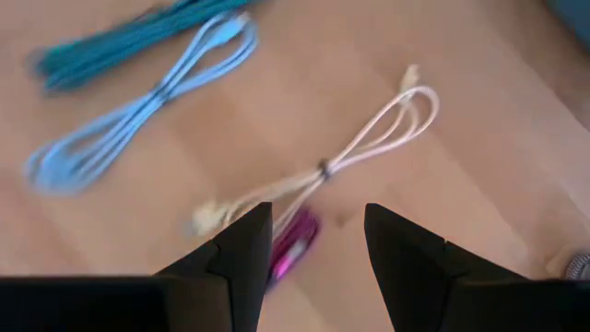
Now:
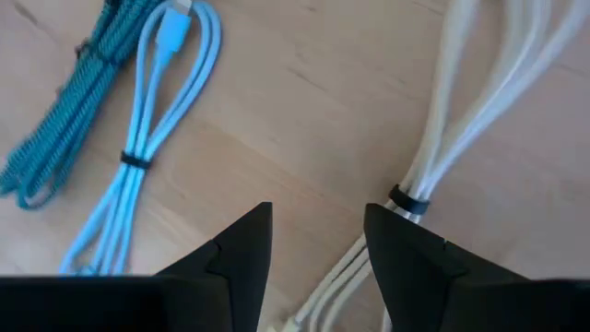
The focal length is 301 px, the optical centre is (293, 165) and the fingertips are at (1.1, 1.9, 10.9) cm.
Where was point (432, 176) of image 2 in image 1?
[341, 163]
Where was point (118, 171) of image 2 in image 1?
[145, 96]
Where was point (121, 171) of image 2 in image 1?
[148, 96]
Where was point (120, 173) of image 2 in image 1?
[146, 97]
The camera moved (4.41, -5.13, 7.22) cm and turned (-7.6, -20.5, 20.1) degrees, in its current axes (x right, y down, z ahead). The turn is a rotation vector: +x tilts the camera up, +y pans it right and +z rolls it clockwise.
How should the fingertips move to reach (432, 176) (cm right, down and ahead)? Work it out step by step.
Match in image 1: (341, 163)
Lens distortion: small
With the camera's turn undone = (341, 163) rotated by (7.6, 20.5, -20.1) degrees = (451, 81)
Disparity in y = 81 − 176 = -95 px
Pixels from centre = 81 − 165 = -84 px
Depth = (focal length × move down − pixels from centre × move ahead) ÷ disparity = (301 × (-5.13) − (-84) × 7.22) ÷ (-95) = (-1544.13 − (-606.48)) ÷ (-95) = -937.65 ÷ (-95) = 9.9 cm
Right of the camera = (x − centre x) × depth ÷ focal length = (432 − 293) × 9.9 ÷ 301 = 4.6 cm
Down from the camera = (y − centre y) × depth ÷ focal length = (176 − 165) × 9.9 ÷ 301 = 0.4 cm
Offset = (right, down, depth) − fingertips = (4.6, 0.4, 9.9) − (1.1, 1.9, 10.9) = (3.5, -1.5, -1.0) cm
Is that point where the fingertips would close? maybe
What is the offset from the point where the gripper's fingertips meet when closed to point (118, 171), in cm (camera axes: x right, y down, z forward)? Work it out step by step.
Match in image 1: (145, 96)
Lens distortion: small
With the camera's turn undone = (145, 96) rotated by (7.6, 20.5, -20.1) degrees = (240, 97)
Disparity in x = 240 − 118 = 122 px
Pixels from centre = 240 − 293 = -53 px
Depth = (focal length × move right − pixels from centre × move ahead) ÷ disparity = (301 × 4.41 − (-53) × 7.22) ÷ 122 = (1327.41 − (-382.66)) ÷ 122 = 1710.07 ÷ 122 = 14.0 cm
Right of the camera = (x − centre x) × depth ÷ focal length = (118 − 293) × 14.0 ÷ 301 = -8.1 cm
Down from the camera = (y − centre y) × depth ÷ focal length = (171 − 165) × 14.0 ÷ 301 = 0.3 cm
Offset = (right, down, depth) − fingertips = (-8.1, 0.3, 14.0) − (1.1, 1.9, 10.9) = (-9.2, -1.6, 3.1) cm
Is that point where the fingertips would close? no
